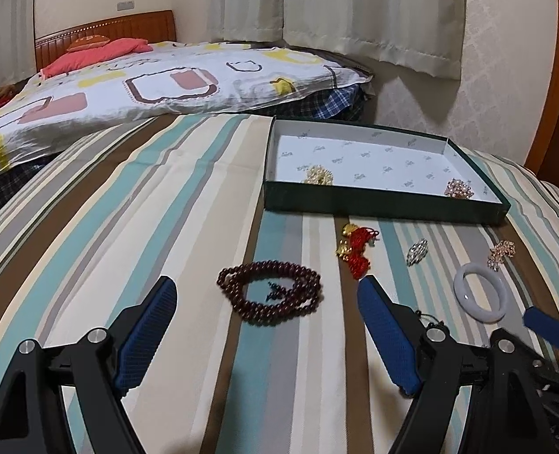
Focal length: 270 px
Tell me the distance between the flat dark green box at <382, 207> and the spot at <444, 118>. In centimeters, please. 84.8
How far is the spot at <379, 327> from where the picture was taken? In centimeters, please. 9.3
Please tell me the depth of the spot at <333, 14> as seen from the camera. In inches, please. 32.9
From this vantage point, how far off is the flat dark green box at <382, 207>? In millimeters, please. 275
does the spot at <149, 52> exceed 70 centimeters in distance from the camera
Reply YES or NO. YES
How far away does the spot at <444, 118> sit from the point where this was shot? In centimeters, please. 82.9
